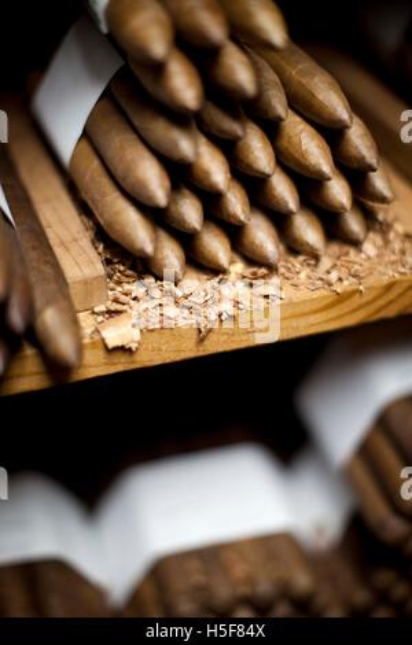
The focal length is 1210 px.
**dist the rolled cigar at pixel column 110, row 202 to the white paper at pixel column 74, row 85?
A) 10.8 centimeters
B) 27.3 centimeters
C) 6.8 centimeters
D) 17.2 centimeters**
C) 6.8 centimeters

